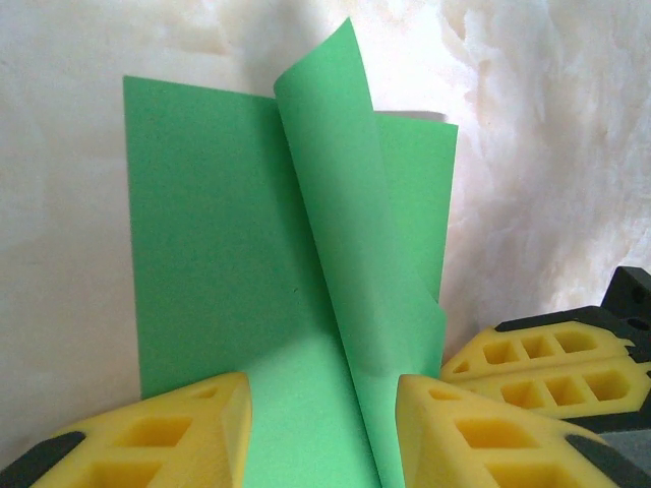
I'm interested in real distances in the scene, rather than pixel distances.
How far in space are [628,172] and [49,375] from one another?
1.083 ft

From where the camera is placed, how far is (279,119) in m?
0.089

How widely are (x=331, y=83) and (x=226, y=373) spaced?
67mm

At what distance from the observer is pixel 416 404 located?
0.251 feet

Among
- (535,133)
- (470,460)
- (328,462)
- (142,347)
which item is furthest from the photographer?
(535,133)

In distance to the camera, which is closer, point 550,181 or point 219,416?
point 219,416

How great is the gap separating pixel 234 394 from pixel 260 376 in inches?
0.66

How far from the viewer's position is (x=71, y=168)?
0.216 ft

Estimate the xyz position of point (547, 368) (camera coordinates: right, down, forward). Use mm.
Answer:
(73, 39, 126)

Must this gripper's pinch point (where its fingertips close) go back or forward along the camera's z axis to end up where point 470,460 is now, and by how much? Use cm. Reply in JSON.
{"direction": "back", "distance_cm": 3.6}

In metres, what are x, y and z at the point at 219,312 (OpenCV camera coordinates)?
(-0.022, 0.014, 0.087)

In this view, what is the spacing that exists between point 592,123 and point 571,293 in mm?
95

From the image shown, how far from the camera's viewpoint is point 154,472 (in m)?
0.059

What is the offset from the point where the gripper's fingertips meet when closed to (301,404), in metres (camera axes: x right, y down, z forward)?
(-0.005, 0.007, 0.013)

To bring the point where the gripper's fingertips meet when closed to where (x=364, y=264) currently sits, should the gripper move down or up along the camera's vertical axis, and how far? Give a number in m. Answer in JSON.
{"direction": "up", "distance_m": 0.029}

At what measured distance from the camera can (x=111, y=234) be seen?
7.1 centimetres

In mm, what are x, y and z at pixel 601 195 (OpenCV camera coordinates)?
(170, -31, 238)

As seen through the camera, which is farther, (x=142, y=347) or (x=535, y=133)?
(x=535, y=133)

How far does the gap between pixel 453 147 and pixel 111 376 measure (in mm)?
117

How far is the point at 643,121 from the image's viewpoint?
0.268 metres

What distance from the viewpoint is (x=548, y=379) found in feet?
0.400

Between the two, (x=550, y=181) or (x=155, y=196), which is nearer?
(x=155, y=196)

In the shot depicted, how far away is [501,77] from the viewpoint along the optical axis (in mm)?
146

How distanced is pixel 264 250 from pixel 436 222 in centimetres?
6.6

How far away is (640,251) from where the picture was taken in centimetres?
32.1

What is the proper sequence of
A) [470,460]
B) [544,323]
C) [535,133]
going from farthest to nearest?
[535,133] > [544,323] > [470,460]

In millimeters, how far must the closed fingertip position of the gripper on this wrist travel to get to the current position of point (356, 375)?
20
